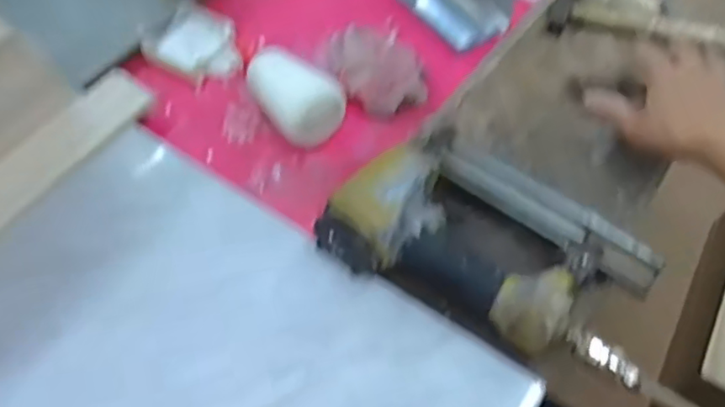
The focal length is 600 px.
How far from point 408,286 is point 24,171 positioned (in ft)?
1.183

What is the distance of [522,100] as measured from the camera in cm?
59.8

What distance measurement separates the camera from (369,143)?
1.870 ft

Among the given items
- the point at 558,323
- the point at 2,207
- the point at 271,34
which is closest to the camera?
the point at 558,323

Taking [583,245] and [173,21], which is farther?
[173,21]

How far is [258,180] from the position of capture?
0.553 metres

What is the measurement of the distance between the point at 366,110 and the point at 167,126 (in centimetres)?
19.6

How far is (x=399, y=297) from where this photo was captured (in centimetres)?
47.0

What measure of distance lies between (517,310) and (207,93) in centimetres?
38.3

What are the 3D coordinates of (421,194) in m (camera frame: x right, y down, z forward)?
(0.047, -0.007, 0.475)

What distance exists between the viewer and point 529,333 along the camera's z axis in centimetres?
42.3

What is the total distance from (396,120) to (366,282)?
0.579 feet

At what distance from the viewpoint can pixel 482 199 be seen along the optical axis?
1.647 ft

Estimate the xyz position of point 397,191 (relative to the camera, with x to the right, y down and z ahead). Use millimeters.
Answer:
(27, -9, 464)

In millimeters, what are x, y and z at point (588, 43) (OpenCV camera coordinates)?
(234, -166, 623)

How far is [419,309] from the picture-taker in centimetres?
46.5

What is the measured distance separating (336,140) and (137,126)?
0.632ft

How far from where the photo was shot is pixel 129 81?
1.988 feet

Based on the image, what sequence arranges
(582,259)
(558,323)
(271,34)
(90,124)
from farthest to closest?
(271,34) > (90,124) > (582,259) > (558,323)

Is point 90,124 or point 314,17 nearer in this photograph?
point 90,124

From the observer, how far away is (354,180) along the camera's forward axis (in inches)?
18.40

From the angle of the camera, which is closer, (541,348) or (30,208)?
(541,348)

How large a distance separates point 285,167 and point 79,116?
0.675ft
